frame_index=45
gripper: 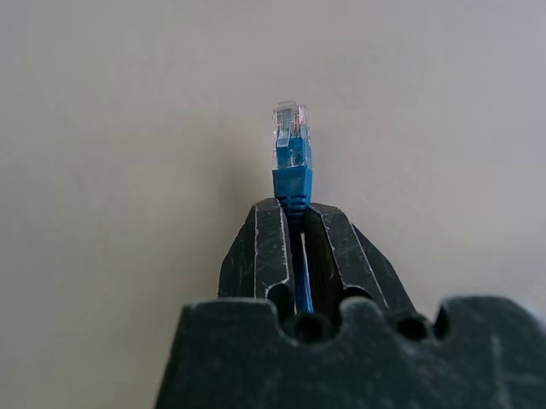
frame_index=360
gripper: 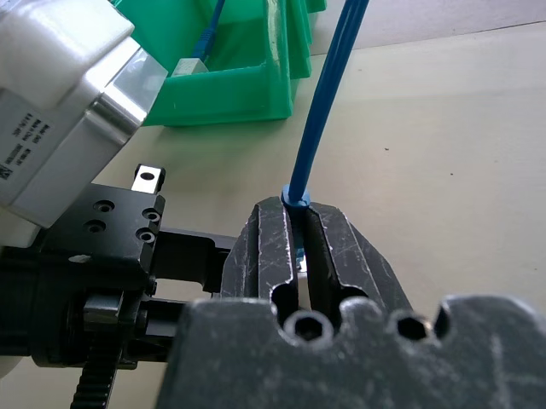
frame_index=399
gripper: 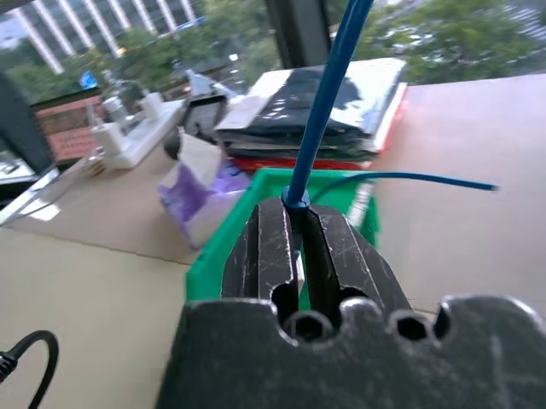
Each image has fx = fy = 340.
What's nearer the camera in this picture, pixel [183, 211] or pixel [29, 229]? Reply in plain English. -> Going with pixel [183, 211].
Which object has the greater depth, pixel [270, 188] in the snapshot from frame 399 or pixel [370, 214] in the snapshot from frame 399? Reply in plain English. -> pixel [270, 188] in the snapshot from frame 399
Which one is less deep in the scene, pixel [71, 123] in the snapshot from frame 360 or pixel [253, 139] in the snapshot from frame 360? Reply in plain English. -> Pixel [71, 123] in the snapshot from frame 360 is closest.
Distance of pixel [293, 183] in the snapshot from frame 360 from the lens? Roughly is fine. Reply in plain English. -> 0.09 metres or so.
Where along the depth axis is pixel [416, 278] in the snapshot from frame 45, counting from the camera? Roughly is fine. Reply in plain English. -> Somewhere near 0.10 metres.
